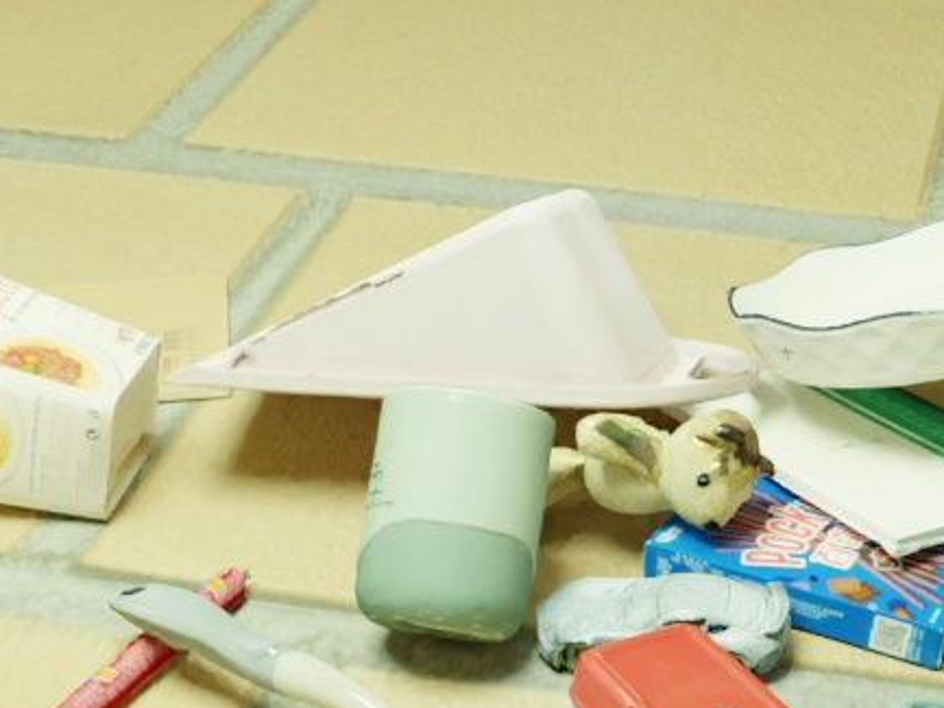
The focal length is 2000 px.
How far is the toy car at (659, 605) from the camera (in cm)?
94.4
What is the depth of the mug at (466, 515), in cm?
94.4
